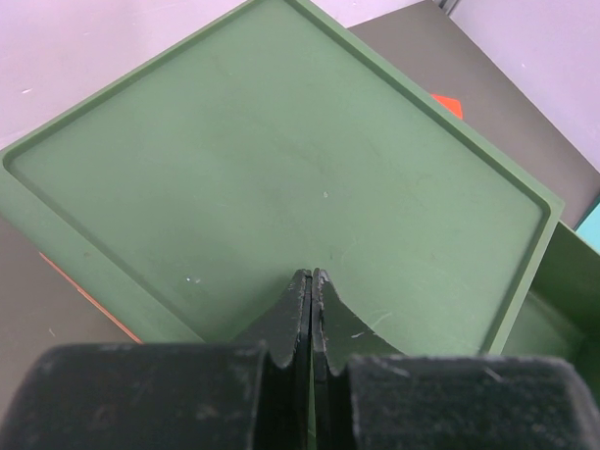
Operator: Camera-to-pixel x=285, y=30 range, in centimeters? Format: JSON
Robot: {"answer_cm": 19.6}
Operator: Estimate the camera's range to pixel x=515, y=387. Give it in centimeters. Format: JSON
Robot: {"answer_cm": 3.2}
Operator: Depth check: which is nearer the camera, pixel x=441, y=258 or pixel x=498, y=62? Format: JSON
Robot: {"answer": "pixel x=441, y=258"}
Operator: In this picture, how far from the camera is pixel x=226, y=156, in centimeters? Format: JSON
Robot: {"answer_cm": 16.1}
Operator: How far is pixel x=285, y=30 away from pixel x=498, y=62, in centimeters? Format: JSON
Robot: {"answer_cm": 59.4}
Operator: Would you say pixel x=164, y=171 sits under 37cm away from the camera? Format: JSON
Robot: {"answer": true}
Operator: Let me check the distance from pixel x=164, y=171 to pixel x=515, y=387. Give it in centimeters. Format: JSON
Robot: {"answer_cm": 14.2}
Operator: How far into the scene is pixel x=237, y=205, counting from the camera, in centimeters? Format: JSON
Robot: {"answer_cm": 15.4}
